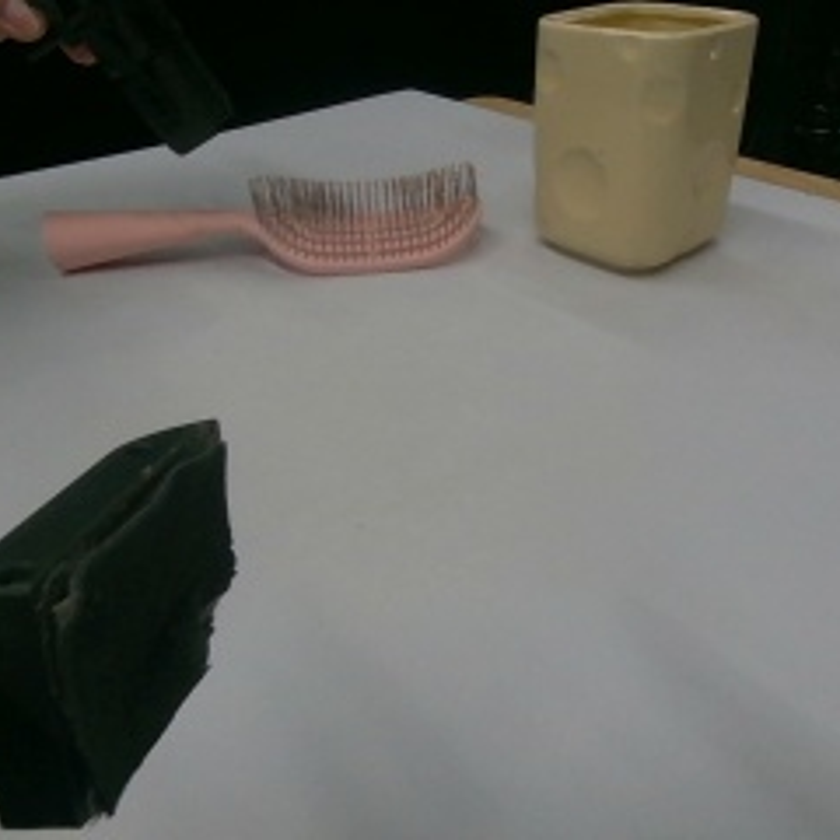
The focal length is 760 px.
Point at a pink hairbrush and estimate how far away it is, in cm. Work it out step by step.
Pixel: (397, 222)
Edges: (47, 239), (477, 215)
Size in the image = √((477 - 47)² + (239 - 215)²) = 431 px
True size ≈ 21.9 cm
Depth = focal length × true size / size in the image = 760 × 21.9 / 431 = 38.6 cm
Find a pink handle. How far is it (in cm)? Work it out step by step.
Pixel: (89, 236)
Edges: (48, 244), (253, 221)
Size in the image = √((253 - 48)² + (244 - 221)²) = 206 px
True size ≈ 10.2 cm
Depth = focal length × true size / size in the image = 760 × 10.2 / 206 = 37.6 cm
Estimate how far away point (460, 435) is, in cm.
27.4
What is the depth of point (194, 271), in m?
0.395
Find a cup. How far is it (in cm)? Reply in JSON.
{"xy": [645, 61], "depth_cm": 31.4}
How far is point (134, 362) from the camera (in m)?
0.323
